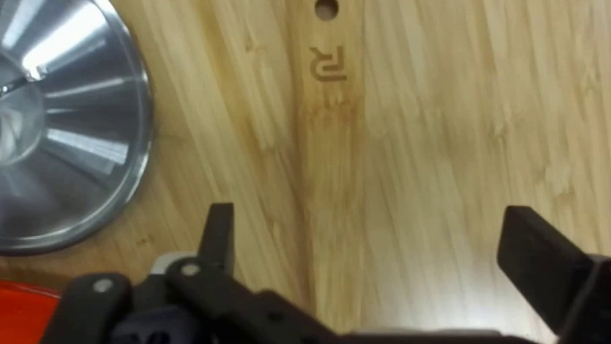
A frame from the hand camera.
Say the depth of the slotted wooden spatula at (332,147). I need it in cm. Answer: 17.4cm
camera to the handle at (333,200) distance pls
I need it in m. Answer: 0.180m
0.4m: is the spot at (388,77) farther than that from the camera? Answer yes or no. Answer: no
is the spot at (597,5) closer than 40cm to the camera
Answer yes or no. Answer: yes
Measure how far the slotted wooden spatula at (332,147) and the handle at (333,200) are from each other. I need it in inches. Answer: 0.8in
